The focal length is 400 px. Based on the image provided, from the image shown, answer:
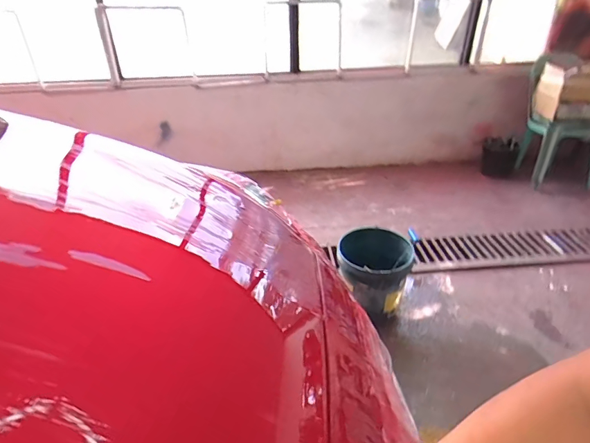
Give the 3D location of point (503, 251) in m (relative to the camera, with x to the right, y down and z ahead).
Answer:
(1.263, 0.182, 2.438)

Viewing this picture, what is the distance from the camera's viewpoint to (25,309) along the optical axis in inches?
22.15

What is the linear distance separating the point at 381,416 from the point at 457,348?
3.827 ft

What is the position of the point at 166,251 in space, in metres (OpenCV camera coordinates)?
(-0.226, 0.053, 0.708)

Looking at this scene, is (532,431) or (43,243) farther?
(43,243)

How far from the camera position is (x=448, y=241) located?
236.9 centimetres

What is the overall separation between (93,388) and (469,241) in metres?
2.286

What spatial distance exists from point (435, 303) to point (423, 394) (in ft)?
1.670

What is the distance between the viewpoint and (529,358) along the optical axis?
65.48 inches

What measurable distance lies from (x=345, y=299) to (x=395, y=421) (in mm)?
251

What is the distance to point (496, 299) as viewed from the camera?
6.272 ft

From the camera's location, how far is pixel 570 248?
7.380 ft

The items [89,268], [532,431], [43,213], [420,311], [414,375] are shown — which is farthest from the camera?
[420,311]

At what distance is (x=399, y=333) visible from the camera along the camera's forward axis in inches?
69.03

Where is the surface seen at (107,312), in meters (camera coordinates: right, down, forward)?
(-0.280, 0.136, 0.603)

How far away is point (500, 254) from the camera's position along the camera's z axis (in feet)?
7.980

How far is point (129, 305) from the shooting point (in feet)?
2.041

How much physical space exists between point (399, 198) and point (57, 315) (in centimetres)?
254.9

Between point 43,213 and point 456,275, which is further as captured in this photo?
point 456,275

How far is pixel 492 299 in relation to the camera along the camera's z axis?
1.915 meters

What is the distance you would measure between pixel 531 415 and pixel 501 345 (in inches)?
60.97

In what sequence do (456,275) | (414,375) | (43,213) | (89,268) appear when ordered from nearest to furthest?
(89,268)
(43,213)
(414,375)
(456,275)

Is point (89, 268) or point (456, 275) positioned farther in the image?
point (456, 275)
